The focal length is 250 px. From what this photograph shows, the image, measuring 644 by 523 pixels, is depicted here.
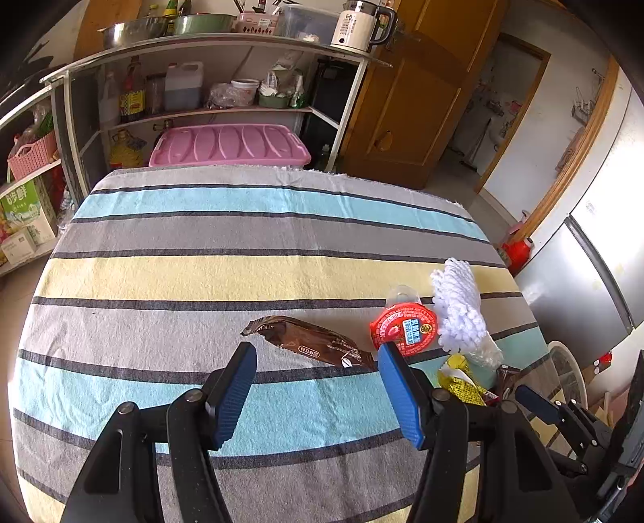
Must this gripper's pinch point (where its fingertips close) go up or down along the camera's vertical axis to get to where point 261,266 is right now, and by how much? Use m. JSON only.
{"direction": "up", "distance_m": 0.046}

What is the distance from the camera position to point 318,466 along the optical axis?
0.11 meters

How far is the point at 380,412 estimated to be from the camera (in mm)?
142

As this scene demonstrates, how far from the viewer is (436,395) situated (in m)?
0.07

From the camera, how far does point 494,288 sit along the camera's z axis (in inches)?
10.21

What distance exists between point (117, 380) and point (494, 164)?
286.2 cm

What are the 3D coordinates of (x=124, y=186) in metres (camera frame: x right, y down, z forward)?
(-0.228, -0.111, 0.206)

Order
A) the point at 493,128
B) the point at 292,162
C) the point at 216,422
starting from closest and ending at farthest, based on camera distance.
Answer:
the point at 216,422
the point at 292,162
the point at 493,128

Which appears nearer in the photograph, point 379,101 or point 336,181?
point 336,181

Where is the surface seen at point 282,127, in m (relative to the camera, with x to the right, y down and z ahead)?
(-0.155, -0.644, 0.884)

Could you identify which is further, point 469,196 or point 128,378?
point 469,196

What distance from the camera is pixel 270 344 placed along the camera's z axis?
15.4 centimetres

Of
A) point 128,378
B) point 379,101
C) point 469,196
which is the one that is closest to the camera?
point 128,378

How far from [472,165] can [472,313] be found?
144.96 inches

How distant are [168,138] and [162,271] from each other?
830 millimetres

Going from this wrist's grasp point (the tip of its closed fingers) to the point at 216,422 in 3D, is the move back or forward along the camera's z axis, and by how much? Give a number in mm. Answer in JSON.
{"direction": "back", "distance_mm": 68}

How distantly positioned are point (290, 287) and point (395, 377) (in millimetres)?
114

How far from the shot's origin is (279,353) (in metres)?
0.15

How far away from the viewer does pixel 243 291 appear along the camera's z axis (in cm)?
17.2

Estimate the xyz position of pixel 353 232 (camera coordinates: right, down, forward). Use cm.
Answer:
(3.4, -5.0, 24.6)

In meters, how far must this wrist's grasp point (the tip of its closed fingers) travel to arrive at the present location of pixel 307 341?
0.02

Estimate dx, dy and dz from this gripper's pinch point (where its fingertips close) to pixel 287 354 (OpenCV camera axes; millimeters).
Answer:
(-20, 12, 22)

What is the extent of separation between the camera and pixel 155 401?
10.9 cm

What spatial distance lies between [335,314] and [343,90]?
3.565 ft

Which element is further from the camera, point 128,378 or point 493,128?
point 493,128

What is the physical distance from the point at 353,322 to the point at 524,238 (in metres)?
1.30

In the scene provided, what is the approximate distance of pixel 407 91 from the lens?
0.87 m
